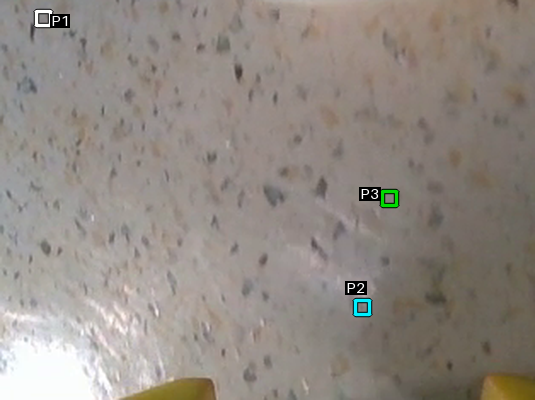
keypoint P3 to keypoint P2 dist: 1.8 centimetres.
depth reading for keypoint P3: 9.7 centimetres.
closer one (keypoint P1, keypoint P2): Keypoint P2.
